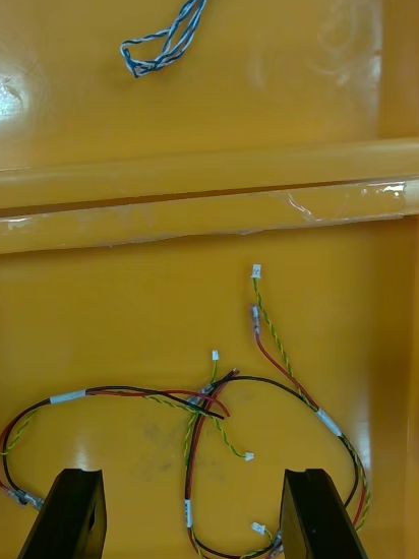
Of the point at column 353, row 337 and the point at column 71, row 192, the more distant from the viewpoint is the point at column 353, row 337.
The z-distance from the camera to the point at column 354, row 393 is 26.1 cm.
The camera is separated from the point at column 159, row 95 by 21.6 cm.
